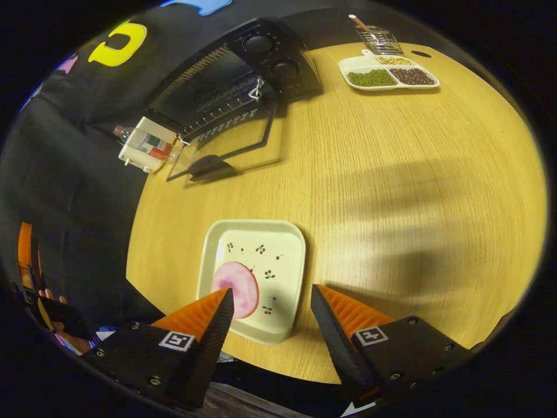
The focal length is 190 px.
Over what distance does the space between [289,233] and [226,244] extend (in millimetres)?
96

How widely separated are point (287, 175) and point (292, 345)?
229 millimetres

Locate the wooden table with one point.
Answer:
(405, 191)

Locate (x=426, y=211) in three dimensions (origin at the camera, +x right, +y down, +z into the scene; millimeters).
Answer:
(137, 1, 132)

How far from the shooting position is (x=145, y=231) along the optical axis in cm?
45.6

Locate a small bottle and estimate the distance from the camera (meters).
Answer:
(123, 132), 0.322 meters

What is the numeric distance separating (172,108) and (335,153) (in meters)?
0.335

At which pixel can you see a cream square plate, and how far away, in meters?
(286,255), 0.191 meters

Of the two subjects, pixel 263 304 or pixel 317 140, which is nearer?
pixel 263 304

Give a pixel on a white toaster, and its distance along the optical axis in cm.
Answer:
[144,145], 37.1 cm

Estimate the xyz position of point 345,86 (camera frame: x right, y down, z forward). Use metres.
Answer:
(0.114, -0.230, 0.229)

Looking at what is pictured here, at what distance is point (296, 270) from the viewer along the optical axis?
178 mm

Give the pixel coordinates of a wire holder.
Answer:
(379,37)

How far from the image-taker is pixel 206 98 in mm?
313

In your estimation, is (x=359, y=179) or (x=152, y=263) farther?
(x=152, y=263)

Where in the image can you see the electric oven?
(242, 69)

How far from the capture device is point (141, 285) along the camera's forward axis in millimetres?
389

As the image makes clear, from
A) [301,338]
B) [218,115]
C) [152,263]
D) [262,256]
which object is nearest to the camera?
[301,338]

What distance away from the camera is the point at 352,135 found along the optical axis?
19.8cm

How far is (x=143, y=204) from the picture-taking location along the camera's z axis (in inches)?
21.66

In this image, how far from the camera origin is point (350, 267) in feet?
0.509

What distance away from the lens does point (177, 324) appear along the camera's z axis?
73mm

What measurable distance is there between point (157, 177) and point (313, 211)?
1.895ft
